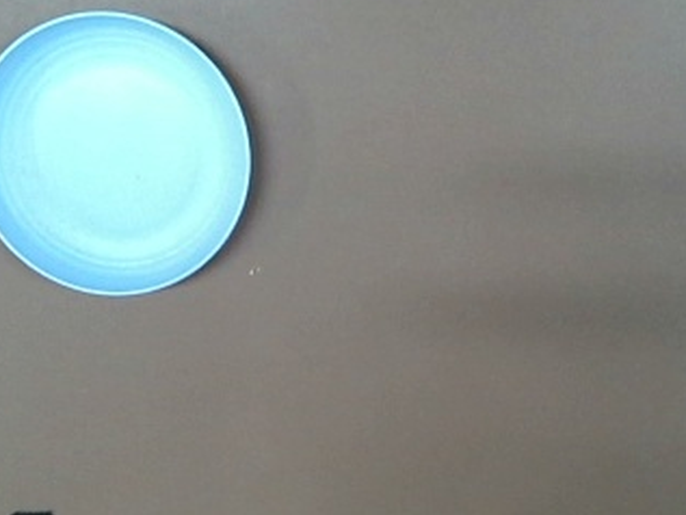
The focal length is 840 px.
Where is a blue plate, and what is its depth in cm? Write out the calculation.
Pixel: (107, 139)
Endpoints: (109, 11), (109, 295)
Size in pixels = 295 - 11 = 284 px
Real size ~ 20.0 cm
Distance = focal length * real size / size in pixels = 840 * 20.0 / 284 = 59.2 cm
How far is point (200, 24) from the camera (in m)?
0.590
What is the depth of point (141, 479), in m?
0.668
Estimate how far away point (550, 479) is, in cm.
66.7
